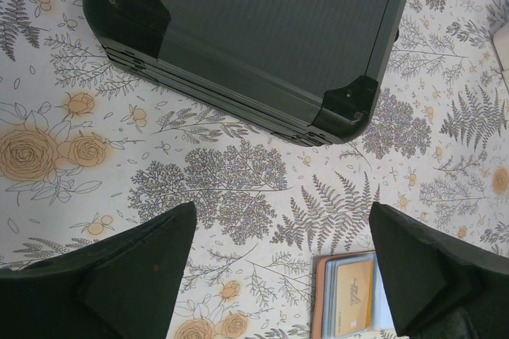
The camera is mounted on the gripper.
Query: Turned upside down, would this picture show the yellow card at (355,273) on the gripper's left?
Result: Yes.
Query: Relative to the yellow card at (355,273), is steering to the right a move toward or away from it?
Result: Toward.
